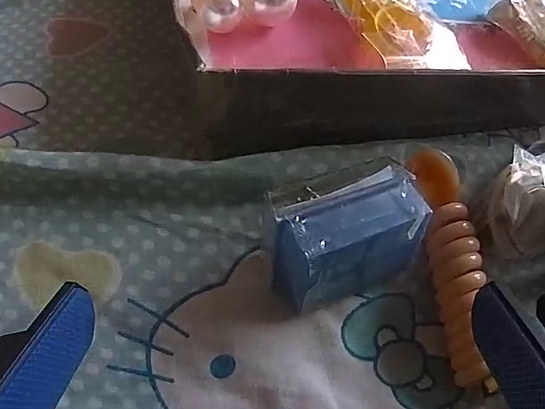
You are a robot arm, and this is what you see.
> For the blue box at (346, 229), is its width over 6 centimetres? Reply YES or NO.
NO
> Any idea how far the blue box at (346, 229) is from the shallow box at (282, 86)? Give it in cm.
4.6 centimetres
